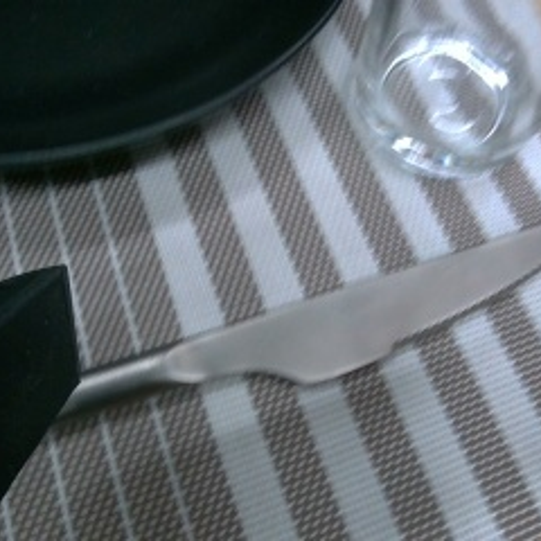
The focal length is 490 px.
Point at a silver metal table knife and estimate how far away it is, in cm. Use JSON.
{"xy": [325, 334], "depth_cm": 12.5}
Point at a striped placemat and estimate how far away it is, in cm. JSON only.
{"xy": [215, 224], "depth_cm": 13.9}
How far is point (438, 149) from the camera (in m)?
0.13
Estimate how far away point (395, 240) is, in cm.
14.0
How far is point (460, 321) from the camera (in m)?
0.13
